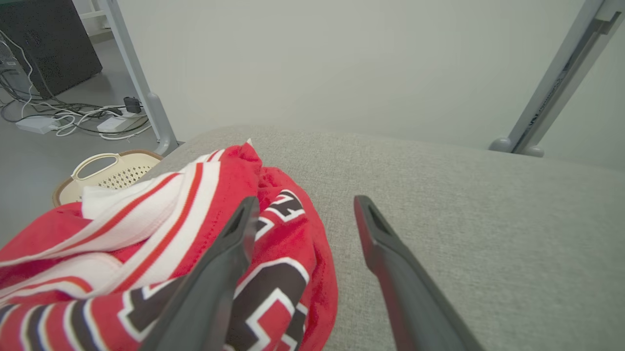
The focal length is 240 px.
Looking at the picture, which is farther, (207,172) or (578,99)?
(578,99)

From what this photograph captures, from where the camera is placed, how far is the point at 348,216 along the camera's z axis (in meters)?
0.20

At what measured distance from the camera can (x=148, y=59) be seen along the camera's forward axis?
2.091ft

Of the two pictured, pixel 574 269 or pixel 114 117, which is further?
pixel 114 117

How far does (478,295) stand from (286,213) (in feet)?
0.43

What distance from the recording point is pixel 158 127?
763mm

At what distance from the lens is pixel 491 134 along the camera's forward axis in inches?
22.02

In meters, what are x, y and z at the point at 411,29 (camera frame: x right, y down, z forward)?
(0.197, -0.312, 0.464)

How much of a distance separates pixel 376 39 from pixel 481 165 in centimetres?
36.9

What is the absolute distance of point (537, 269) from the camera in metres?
0.16

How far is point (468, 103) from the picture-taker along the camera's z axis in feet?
1.72

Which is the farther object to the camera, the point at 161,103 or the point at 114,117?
the point at 114,117

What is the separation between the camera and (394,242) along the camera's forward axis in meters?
0.08

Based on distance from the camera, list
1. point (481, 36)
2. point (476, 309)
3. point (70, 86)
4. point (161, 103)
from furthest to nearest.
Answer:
point (70, 86) → point (161, 103) → point (481, 36) → point (476, 309)

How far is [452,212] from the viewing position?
201 mm

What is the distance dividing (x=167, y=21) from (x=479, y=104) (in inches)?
29.67

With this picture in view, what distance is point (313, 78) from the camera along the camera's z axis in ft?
1.89

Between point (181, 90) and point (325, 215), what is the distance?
2.270 feet

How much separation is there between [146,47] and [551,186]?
0.86 metres

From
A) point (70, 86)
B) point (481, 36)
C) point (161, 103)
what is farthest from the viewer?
point (70, 86)

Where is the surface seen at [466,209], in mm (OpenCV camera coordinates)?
(132, 19, 203)

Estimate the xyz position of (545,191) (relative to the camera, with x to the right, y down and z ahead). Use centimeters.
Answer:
(22.8, 0.4, 22.5)

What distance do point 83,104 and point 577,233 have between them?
1.70 meters
